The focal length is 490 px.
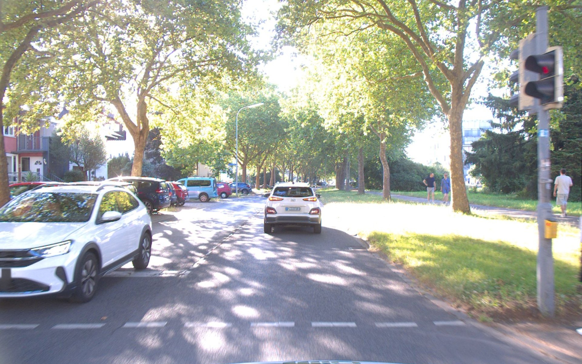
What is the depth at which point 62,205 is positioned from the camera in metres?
8.13

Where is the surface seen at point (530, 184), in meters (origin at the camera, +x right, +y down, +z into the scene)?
(19.96, 0.46, 41.71)

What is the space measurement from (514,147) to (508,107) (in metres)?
5.23

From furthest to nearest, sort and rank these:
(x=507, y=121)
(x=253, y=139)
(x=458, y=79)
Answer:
(x=253, y=139)
(x=507, y=121)
(x=458, y=79)

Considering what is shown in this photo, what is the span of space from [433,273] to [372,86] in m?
18.5

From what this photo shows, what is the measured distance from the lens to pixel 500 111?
4182cm

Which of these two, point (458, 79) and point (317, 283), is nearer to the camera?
point (317, 283)

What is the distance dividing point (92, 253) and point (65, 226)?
483 mm

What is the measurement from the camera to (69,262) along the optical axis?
19.8 feet

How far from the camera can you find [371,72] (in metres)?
29.7

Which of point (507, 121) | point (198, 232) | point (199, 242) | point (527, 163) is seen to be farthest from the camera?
point (507, 121)

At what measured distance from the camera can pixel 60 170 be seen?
38.6 m

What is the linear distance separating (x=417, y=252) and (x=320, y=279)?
2.86 meters

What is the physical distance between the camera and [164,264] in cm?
950

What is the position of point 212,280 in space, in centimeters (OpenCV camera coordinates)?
(-132, 153, 780)

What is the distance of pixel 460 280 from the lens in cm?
705

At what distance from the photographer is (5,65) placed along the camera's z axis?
1528 centimetres

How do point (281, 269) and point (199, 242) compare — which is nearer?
point (281, 269)

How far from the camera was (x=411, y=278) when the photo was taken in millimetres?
7940

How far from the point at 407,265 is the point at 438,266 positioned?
0.83m

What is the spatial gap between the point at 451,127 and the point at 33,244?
15472 millimetres

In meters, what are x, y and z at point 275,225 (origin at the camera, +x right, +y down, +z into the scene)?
(-0.61, 1.32, 14.60)

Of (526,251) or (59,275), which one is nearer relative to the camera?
(59,275)
